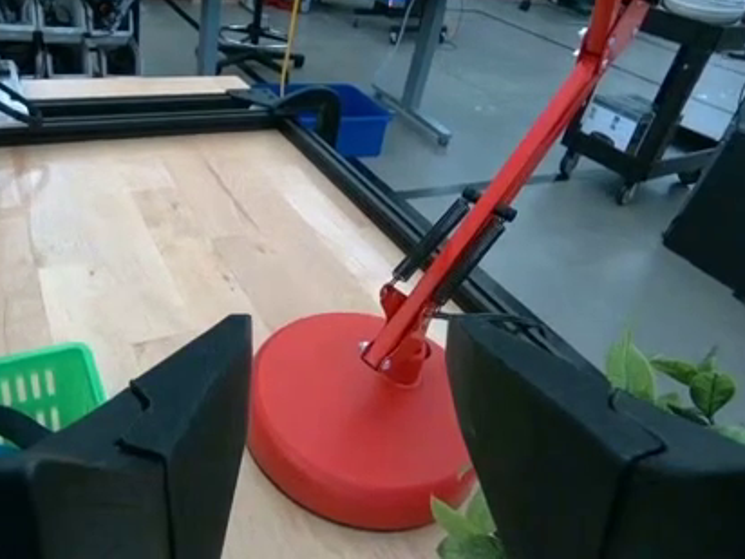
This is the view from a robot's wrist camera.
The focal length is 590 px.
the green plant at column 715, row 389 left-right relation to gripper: Right.
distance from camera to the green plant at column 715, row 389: 21.1 cm.
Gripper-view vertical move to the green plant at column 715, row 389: Down.
